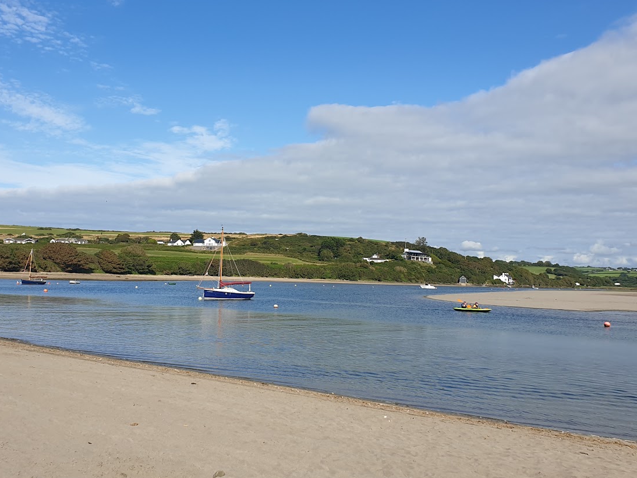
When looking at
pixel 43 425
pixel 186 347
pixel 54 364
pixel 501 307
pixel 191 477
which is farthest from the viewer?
pixel 501 307

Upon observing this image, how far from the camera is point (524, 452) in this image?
1057cm

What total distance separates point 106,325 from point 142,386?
20.1 meters

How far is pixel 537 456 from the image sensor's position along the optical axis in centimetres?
1030

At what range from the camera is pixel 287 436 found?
1024cm

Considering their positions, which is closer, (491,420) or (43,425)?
(43,425)

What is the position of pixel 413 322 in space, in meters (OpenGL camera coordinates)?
(7.30, -6.55, -45.60)

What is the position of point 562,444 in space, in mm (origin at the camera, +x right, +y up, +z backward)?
(4648, -3968, -11455)

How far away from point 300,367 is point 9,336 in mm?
13712

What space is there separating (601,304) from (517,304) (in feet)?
43.0

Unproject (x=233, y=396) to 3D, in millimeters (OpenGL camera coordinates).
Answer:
(-2040, -3774, -13596)

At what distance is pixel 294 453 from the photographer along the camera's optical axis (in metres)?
9.28

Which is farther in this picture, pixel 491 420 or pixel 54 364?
pixel 54 364

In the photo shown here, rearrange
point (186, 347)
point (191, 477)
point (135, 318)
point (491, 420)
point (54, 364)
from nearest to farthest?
point (191, 477) → point (491, 420) → point (54, 364) → point (186, 347) → point (135, 318)

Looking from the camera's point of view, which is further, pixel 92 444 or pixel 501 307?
pixel 501 307

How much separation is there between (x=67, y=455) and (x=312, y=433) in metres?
4.36

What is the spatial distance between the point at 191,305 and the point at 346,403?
1729 inches

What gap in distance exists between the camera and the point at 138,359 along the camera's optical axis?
2056 centimetres

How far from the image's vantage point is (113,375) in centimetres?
1507

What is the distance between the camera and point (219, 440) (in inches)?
378

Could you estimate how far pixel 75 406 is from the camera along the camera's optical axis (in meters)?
11.1

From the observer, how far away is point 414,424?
12.2 m

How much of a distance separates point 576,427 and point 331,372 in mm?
8213
